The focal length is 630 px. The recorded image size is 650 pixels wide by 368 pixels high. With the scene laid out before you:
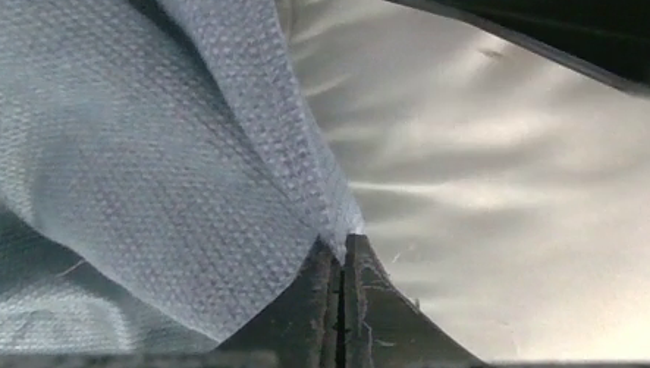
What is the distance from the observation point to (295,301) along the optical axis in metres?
0.10

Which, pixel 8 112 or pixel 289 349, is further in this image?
pixel 8 112

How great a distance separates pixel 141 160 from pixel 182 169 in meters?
0.01

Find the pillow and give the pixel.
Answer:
(608, 184)

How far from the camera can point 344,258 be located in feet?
0.41

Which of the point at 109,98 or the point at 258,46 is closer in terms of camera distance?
the point at 258,46

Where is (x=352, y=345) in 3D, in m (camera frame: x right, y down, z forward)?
(0.004, 0.021, 0.083)

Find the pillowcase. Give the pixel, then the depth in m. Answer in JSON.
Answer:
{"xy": [19, 110], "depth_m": 0.205}

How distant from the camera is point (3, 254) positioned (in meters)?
0.24

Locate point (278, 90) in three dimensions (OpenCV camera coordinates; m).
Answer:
(-0.011, -0.023, 0.153)

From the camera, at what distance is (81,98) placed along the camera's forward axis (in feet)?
0.64

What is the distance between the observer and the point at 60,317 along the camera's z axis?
0.846 feet

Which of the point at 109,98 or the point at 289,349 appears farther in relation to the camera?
the point at 109,98

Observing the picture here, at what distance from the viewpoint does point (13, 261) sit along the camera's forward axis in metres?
0.24

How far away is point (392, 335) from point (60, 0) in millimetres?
152

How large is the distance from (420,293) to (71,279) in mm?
175

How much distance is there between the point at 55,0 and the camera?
0.19m

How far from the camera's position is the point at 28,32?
189 mm
